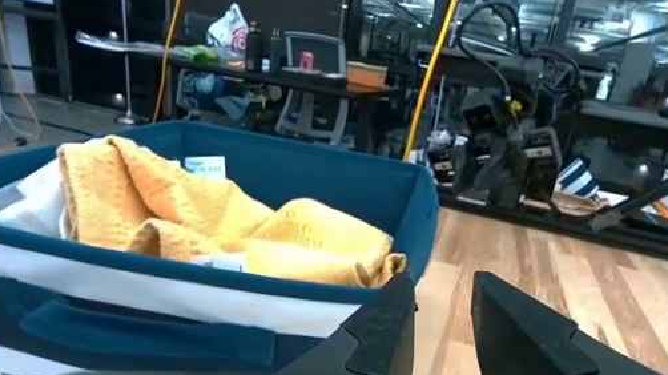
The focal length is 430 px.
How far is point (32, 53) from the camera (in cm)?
374.8
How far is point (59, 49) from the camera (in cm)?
367.9
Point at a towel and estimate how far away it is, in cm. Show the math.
Location: (151, 209)
Edges: (63, 183), (392, 240)
Span in pixels = √((392 − 63)² + (240 − 183)²) = 334 px
True span ≈ 22.7 cm
Depth = focal length × true span / span in pixels = 430 × 22.7 / 334 = 29.2 cm
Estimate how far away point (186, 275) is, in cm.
20.0
